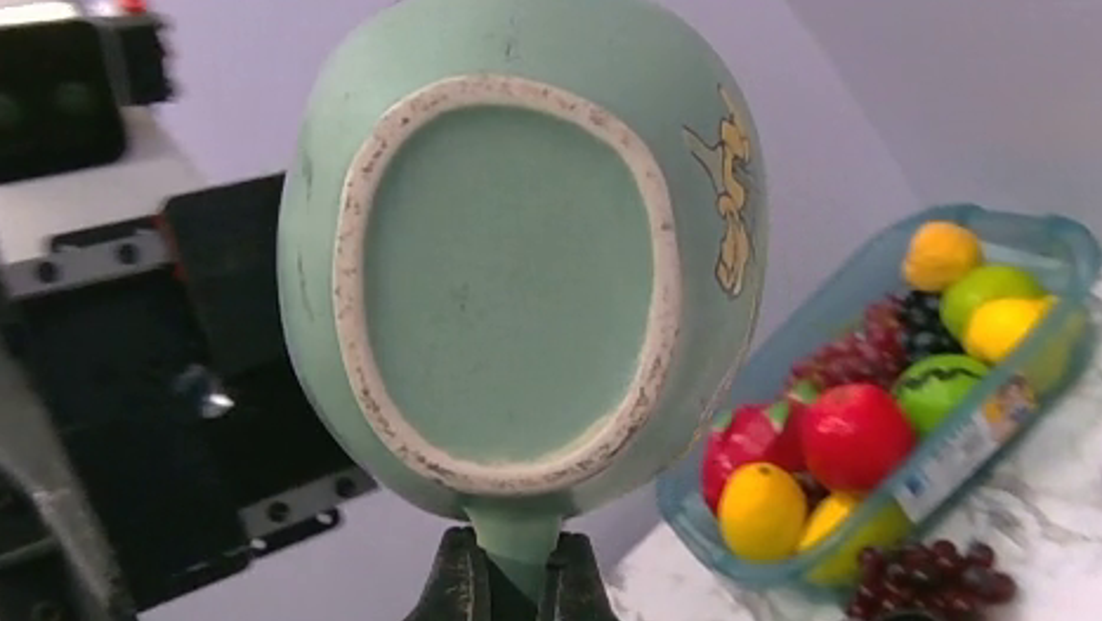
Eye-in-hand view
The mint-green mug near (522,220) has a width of 7 centimetres.
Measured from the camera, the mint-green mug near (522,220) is 11 centimetres away.
